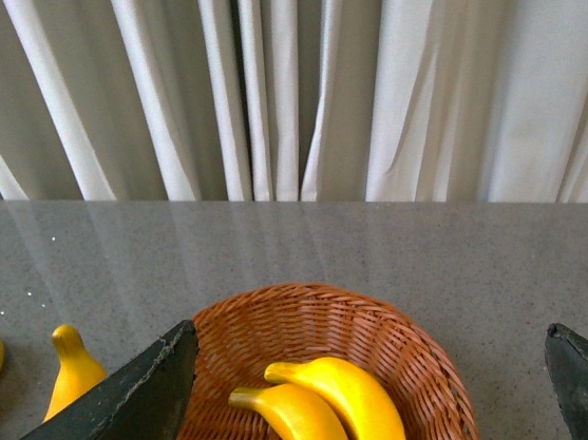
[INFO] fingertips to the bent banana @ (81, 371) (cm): 29
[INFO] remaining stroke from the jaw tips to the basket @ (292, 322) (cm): 21
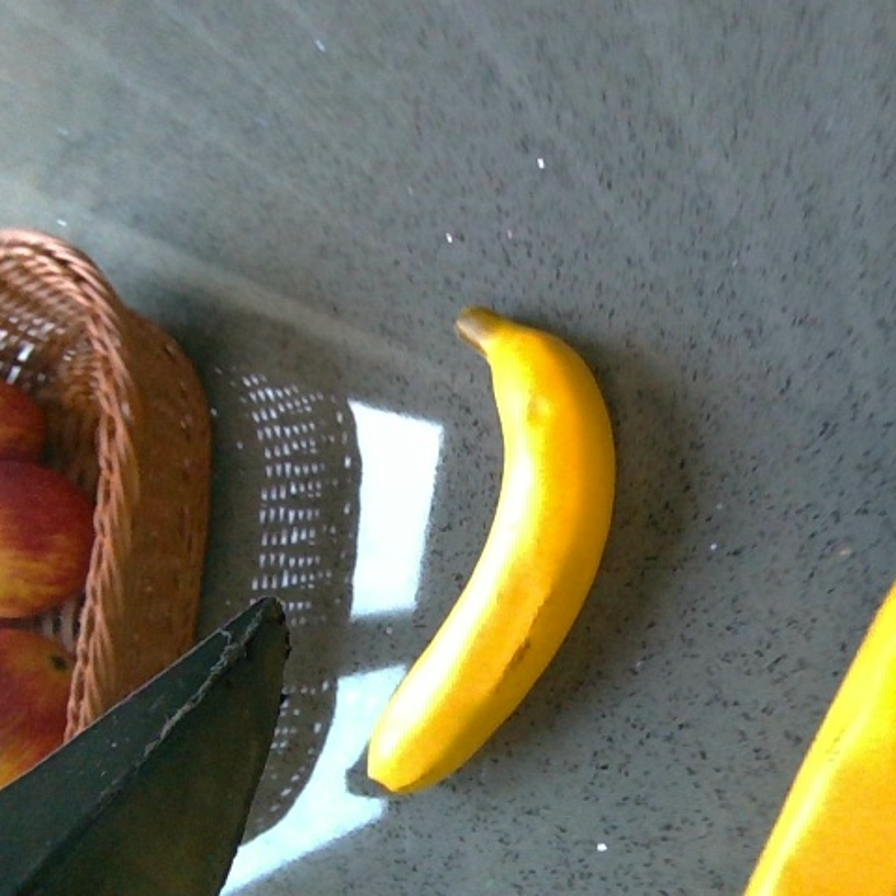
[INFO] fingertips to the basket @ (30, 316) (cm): 43
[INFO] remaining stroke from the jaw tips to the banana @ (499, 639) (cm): 11
